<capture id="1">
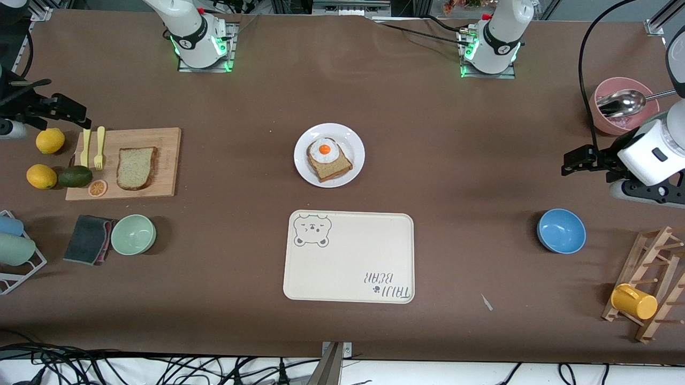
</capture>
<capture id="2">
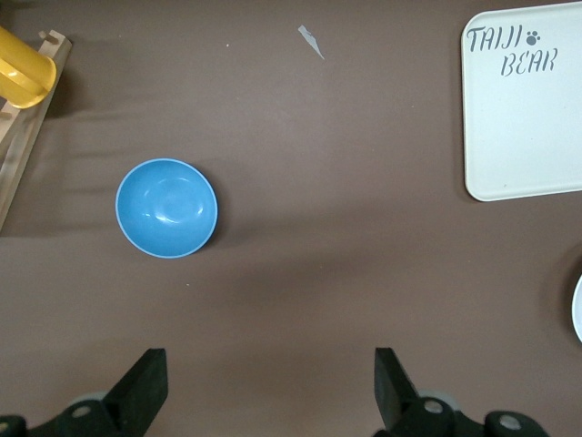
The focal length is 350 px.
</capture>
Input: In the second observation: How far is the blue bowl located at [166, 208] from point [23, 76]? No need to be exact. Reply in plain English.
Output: From the blue bowl located at [166, 208] to point [23, 76] it is 22 cm.
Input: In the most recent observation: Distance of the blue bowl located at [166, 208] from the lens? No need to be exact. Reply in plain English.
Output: The z-distance from the camera to the blue bowl located at [166, 208] is 51 cm.
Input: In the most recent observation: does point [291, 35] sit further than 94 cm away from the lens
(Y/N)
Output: N
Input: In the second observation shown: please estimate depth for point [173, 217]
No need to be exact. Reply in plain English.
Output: From where the picture was taken, point [173, 217] is about 51 cm away.
